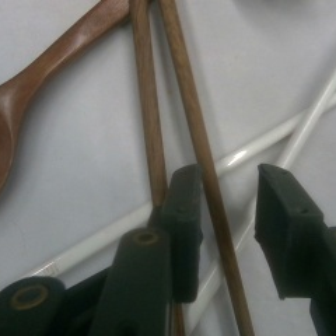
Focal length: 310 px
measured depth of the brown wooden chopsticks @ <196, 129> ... 12.5 centimetres
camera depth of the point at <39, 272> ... 12.3 centimetres
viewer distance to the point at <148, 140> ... 12.4 centimetres
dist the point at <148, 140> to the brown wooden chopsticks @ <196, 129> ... 2.0 centimetres
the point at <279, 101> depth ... 13.2 centimetres
